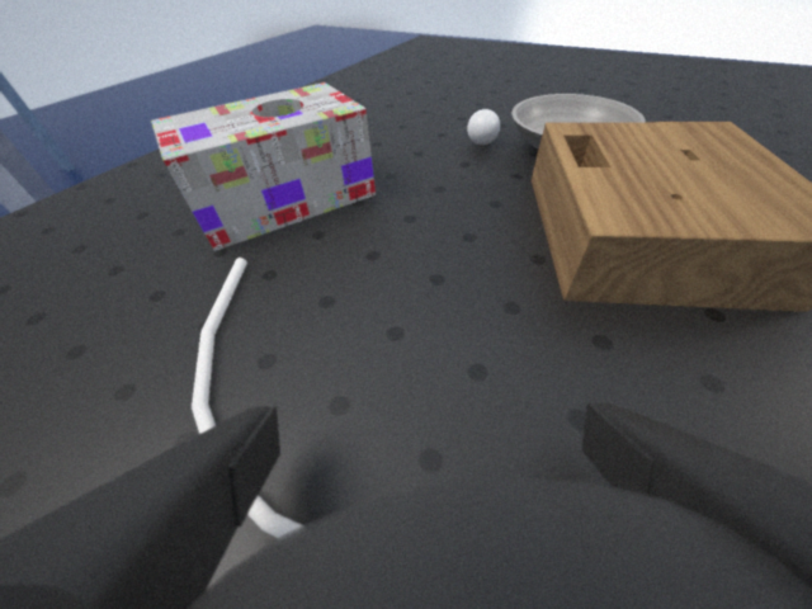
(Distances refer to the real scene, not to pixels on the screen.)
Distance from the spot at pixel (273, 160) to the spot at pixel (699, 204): 21.9 cm
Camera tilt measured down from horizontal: 48°
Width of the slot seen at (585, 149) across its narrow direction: 1.7 cm
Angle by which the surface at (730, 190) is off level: 0°
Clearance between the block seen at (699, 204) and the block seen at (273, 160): 11.4 cm
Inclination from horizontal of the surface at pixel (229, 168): 90°
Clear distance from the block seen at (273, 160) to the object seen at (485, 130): 10.3 cm
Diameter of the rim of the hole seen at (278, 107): 3.2 cm
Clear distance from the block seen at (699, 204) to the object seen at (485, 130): 5.8 cm
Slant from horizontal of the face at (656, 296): 90°
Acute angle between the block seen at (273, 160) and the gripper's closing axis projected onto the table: 31°
